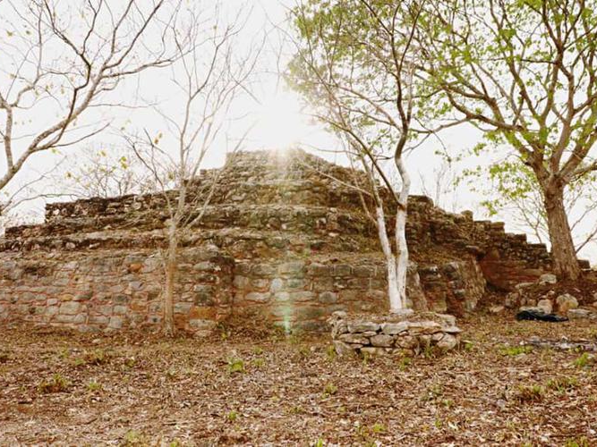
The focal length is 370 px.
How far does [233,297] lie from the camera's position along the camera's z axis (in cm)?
807

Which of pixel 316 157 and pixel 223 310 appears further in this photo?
pixel 316 157

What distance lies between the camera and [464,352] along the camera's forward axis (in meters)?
5.67

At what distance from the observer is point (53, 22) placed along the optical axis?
252 inches

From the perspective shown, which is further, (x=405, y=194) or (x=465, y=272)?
(x=465, y=272)

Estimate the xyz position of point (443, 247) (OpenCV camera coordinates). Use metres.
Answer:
(4.42, 0.72, 11.23)

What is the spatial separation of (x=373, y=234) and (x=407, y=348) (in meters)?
4.45

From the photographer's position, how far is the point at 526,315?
9024mm

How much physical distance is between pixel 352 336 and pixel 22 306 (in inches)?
312

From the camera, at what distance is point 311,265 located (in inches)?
314

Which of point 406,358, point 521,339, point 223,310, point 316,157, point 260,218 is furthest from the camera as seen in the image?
point 316,157

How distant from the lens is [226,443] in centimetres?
321

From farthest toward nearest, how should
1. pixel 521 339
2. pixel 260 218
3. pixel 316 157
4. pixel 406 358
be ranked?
pixel 316 157
pixel 260 218
pixel 521 339
pixel 406 358

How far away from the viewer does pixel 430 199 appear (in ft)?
39.3

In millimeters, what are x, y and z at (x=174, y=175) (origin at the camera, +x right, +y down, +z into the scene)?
(-2946, -1142, 8793)

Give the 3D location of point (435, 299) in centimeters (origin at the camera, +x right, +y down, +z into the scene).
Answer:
(337, 186, 907)

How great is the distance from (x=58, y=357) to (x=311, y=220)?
576 centimetres

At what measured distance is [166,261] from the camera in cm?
784

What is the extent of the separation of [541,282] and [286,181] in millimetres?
7677

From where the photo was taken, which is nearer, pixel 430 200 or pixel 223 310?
pixel 223 310

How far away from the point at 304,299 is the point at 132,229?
5.21 m

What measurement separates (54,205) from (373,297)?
32.4 feet

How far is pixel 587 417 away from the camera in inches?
124
